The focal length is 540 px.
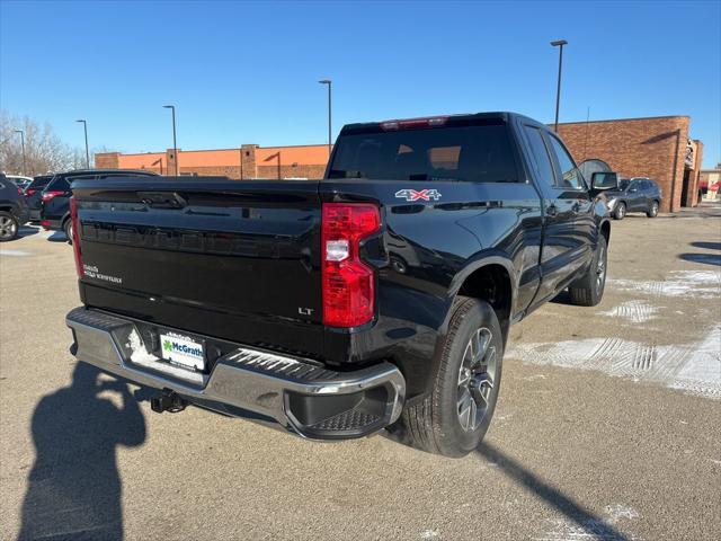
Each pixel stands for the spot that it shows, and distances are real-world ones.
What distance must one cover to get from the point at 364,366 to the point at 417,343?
1.00 feet

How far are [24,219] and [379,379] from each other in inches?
590

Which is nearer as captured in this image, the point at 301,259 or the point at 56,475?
the point at 301,259

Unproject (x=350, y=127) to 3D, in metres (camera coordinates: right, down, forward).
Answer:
(-0.08, -1.26, 4.75)

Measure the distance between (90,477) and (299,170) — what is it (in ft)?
123

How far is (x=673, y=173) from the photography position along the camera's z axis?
98.7 feet

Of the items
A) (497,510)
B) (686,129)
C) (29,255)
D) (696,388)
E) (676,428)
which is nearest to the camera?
(497,510)

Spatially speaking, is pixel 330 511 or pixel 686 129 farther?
pixel 686 129

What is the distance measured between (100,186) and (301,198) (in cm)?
151

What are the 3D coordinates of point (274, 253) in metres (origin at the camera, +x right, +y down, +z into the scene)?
(-0.38, -0.08, 2.34)

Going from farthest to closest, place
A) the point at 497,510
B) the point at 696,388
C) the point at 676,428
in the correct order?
the point at 696,388 > the point at 676,428 > the point at 497,510

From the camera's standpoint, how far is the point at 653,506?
103 inches

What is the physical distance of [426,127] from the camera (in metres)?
4.30

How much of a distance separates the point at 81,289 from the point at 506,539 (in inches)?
111

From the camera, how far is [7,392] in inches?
159

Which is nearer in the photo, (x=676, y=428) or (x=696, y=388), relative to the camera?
(x=676, y=428)

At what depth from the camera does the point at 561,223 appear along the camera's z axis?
183 inches

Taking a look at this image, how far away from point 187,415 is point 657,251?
1197 centimetres

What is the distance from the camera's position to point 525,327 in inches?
229

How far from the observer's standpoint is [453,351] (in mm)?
2781

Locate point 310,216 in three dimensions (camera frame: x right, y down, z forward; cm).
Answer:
(-21, -22, 224)

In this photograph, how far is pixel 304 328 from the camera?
7.65 ft

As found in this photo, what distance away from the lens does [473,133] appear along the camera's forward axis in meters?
4.15
